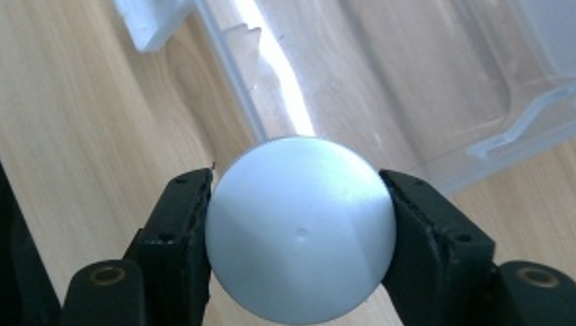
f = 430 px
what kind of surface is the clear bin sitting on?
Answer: it's on a light surface with a wood grain look.
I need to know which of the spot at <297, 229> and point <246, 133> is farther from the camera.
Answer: point <246, 133>
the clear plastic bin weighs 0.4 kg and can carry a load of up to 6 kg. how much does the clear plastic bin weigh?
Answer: the clear plastic bin weighs 0.4 kg.
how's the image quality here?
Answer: a bit soft, with bright glare on the plastic
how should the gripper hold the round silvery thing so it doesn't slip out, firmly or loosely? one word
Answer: firmly
